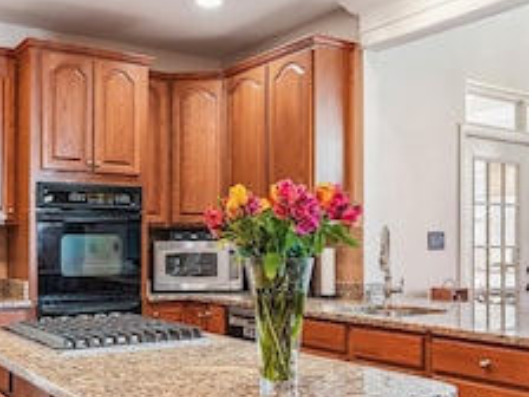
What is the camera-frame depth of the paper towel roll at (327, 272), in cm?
442.2
